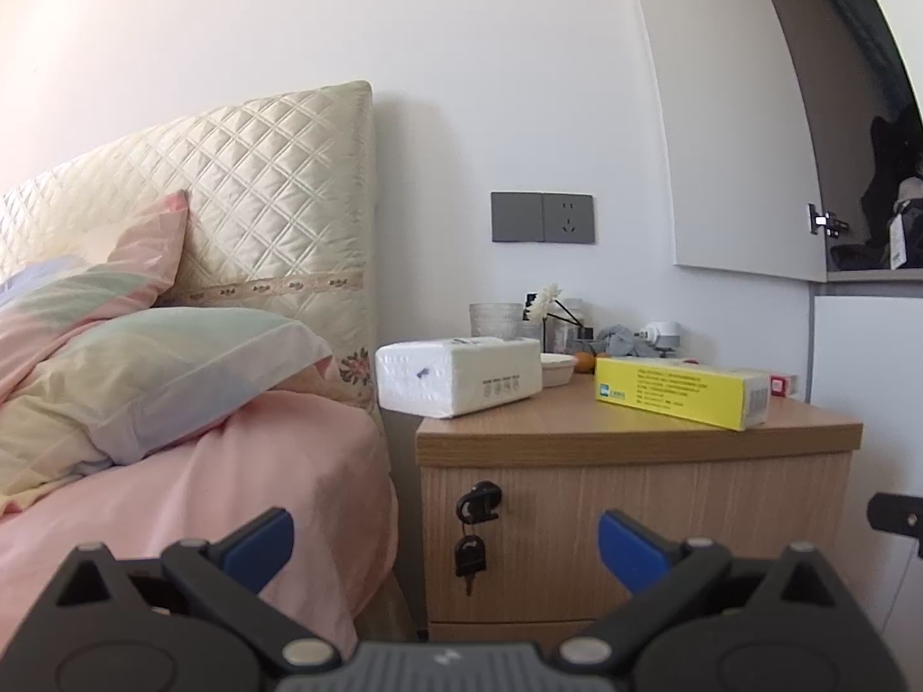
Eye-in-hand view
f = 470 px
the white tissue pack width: 2.3 inches
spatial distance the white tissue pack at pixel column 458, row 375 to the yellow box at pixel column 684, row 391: 7.1 inches
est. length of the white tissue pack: 6.1 inches
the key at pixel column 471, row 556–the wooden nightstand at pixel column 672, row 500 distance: 6.3 inches
